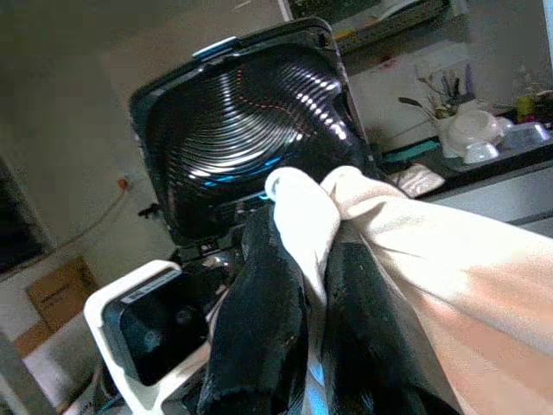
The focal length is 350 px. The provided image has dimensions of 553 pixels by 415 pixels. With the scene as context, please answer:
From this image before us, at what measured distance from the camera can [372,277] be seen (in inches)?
2.63

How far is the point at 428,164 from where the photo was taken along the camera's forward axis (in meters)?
1.217

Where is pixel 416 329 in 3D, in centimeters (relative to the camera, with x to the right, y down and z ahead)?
(2.5, 2.3, 6.2)

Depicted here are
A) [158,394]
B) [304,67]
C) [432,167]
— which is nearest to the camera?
[158,394]

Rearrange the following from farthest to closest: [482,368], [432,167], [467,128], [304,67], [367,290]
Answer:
[432,167], [467,128], [304,67], [482,368], [367,290]

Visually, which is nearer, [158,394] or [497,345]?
[497,345]

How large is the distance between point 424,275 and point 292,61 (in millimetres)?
731

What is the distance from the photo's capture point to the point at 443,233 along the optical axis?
9.4cm

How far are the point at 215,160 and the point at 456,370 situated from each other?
73.1 cm

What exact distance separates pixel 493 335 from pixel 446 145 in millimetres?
1052

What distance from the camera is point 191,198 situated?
2.635ft

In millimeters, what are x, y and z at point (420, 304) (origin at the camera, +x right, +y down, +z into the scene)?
(38, 28, 93)

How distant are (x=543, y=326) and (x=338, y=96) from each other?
0.692 meters

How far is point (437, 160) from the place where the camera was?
3.799 feet

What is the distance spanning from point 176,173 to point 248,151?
0.592 ft

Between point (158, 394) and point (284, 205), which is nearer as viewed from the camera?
point (284, 205)

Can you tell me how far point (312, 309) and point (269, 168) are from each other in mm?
694

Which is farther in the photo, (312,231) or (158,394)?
(158,394)

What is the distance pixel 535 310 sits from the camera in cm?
8.5

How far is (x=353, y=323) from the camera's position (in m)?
0.061

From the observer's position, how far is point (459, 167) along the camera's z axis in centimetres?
97.4

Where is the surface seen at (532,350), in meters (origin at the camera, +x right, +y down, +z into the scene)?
(0.063, 0.037, 0.085)

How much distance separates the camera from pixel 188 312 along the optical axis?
16.6 centimetres
